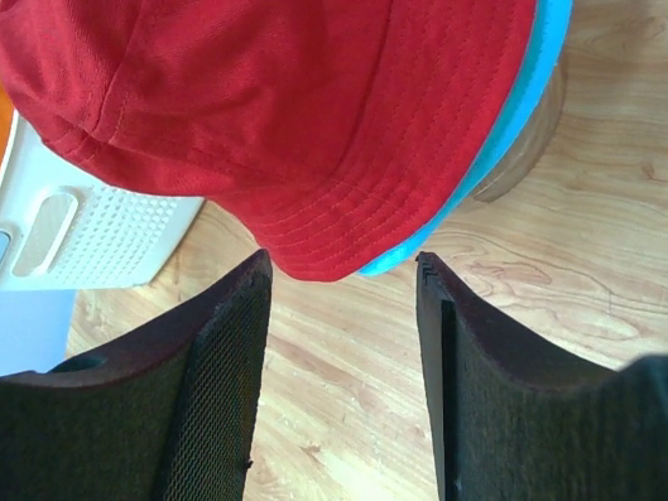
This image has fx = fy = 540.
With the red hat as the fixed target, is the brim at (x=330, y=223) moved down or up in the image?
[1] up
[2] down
1
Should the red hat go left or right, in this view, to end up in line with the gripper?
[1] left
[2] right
2
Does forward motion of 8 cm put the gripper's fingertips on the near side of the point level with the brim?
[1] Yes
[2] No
2
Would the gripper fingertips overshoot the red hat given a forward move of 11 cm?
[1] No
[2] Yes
2
